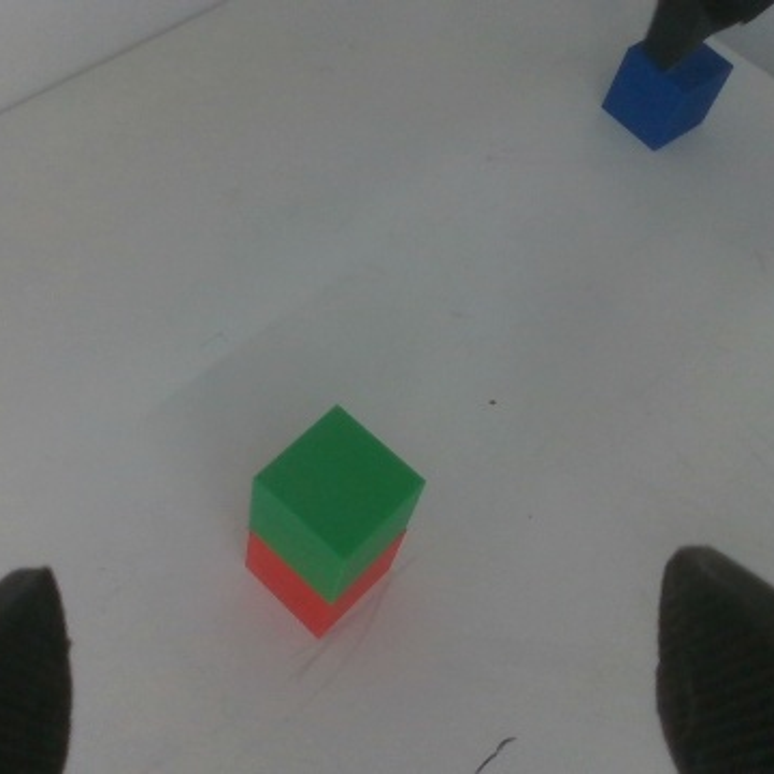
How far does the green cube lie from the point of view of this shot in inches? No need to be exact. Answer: About 15 inches.
